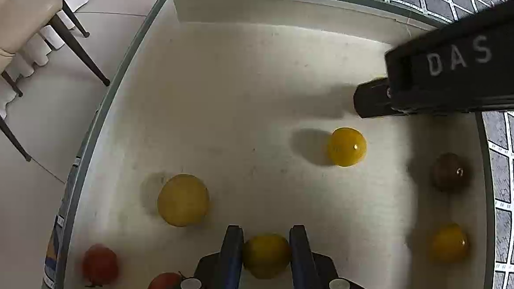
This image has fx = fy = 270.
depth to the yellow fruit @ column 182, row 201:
12cm
